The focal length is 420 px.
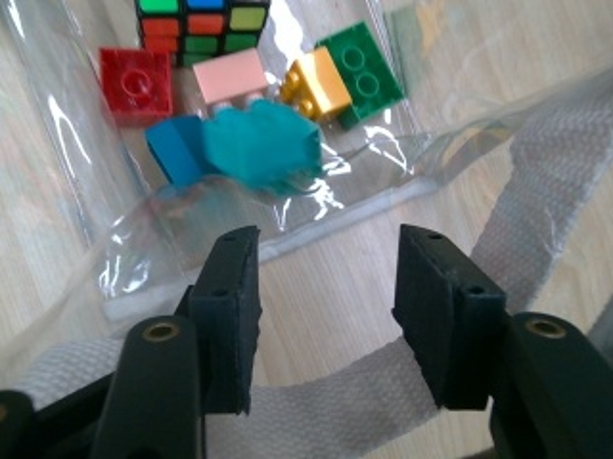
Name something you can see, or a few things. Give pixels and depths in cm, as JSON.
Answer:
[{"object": "teal brick", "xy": [263, 144], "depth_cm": 18.7}, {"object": "cube puzzle", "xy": [202, 20], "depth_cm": 17.4}]

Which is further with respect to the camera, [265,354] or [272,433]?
[265,354]

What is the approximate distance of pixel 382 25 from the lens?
0.833ft

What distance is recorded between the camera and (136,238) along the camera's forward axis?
0.690 feet

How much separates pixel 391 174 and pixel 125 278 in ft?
0.52

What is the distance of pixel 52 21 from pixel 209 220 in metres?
0.13

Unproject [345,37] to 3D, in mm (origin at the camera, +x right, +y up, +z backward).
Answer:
(21, 103, -222)

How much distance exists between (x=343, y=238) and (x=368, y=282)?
0.098ft

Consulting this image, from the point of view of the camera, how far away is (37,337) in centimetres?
19.5

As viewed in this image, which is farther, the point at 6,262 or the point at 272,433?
the point at 6,262

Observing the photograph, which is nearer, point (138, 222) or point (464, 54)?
point (138, 222)

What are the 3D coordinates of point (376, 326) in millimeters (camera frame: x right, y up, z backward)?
(41, -56, -244)

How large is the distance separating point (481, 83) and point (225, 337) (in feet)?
0.86

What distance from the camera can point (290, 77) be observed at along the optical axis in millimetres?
209

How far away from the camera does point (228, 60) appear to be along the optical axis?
0.635 ft

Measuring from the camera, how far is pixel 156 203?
0.21 meters

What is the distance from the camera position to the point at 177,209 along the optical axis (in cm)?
21.6

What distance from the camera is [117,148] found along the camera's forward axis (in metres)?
0.21
